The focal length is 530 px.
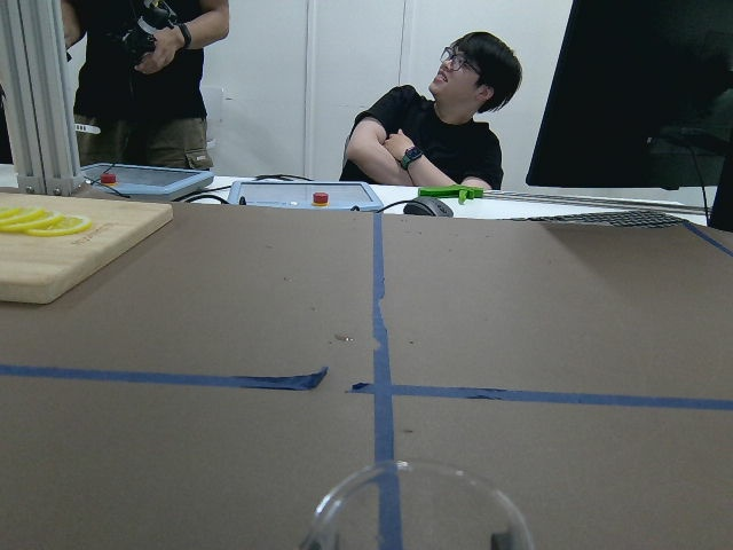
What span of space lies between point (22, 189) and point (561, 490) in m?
0.668

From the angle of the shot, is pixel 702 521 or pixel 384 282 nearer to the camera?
pixel 702 521

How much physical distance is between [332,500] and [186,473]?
67mm

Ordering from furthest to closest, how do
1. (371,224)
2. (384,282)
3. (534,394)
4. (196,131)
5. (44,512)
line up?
1. (196,131)
2. (371,224)
3. (384,282)
4. (534,394)
5. (44,512)

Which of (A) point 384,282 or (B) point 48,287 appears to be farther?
(A) point 384,282

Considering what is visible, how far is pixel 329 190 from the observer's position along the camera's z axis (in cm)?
111.1

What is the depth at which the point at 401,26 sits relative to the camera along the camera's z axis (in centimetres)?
233.1

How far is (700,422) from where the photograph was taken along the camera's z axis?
29.3 centimetres

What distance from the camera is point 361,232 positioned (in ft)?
1.967

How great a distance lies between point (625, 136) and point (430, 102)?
0.924m

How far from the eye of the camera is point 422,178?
55.61 inches

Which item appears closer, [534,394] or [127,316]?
[534,394]

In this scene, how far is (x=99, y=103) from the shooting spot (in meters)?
1.525

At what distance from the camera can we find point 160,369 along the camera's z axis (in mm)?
311

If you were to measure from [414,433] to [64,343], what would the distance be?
22.6cm

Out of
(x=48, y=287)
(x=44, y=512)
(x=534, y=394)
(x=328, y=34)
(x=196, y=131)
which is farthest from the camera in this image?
(x=328, y=34)

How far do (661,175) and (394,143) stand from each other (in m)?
0.840

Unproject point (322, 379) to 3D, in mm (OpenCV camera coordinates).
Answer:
(-27, 63, 312)

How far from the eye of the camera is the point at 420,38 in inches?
92.40

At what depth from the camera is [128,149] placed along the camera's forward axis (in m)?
1.595

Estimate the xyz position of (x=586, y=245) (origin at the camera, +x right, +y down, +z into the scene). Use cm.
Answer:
(24.7, -3.1, 59.7)

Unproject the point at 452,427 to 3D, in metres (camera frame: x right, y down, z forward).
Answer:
(0.044, 0.081, 0.276)

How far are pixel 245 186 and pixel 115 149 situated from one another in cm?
68.7
